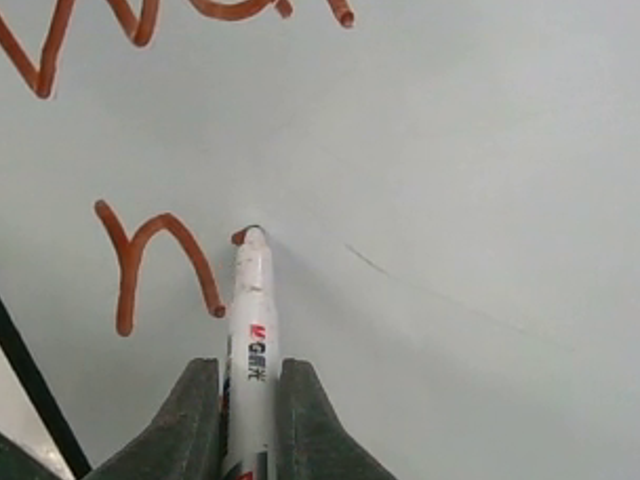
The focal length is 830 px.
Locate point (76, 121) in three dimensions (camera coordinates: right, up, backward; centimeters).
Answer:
(-4.7, 2.3, -15.9)

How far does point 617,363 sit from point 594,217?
0.05 meters

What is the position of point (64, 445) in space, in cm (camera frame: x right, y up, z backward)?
(-6.3, -5.1, -20.0)

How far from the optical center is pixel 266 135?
6.52 inches

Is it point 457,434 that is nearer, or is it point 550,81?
point 550,81

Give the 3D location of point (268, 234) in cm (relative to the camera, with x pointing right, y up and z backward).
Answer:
(-1.1, 0.1, -17.7)

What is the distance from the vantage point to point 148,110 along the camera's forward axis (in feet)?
0.53

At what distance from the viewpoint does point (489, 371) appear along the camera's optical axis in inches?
8.08

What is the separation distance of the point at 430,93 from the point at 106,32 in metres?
0.06

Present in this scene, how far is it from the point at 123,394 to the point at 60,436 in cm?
2.1

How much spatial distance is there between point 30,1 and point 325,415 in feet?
0.30

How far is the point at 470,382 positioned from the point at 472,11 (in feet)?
0.30

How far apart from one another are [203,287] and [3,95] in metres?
0.06

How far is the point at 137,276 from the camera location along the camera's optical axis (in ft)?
0.58

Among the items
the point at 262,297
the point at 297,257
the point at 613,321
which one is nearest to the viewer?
the point at 262,297

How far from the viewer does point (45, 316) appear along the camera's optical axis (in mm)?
181

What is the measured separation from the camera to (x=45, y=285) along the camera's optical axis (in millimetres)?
177

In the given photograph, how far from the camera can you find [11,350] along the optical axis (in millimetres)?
185

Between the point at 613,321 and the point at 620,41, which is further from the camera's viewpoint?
the point at 613,321

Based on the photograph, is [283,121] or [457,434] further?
[457,434]

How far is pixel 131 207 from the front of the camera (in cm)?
17.0

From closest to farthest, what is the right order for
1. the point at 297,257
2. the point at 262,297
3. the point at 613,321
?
1. the point at 262,297
2. the point at 297,257
3. the point at 613,321

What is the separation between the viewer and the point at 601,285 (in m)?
0.20
